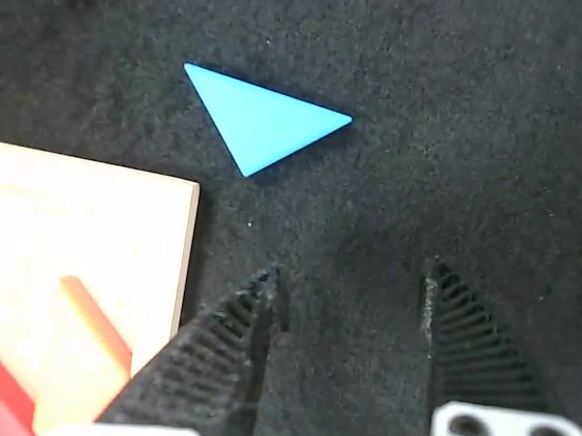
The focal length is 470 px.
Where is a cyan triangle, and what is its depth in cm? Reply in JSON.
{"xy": [264, 121], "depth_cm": 12.9}
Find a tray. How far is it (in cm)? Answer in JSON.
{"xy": [103, 224], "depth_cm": 13.9}
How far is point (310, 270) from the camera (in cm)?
14.5
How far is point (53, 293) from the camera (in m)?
0.14
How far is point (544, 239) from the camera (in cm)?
14.5
